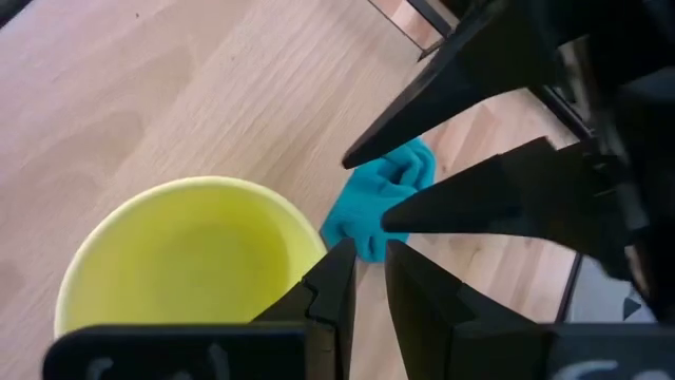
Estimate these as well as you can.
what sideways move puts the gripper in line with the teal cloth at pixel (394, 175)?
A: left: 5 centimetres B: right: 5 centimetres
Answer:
B
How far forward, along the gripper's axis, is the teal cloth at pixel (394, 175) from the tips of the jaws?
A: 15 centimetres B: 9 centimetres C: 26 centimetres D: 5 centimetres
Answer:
C
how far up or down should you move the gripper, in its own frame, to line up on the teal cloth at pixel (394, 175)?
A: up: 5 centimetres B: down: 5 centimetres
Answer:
B
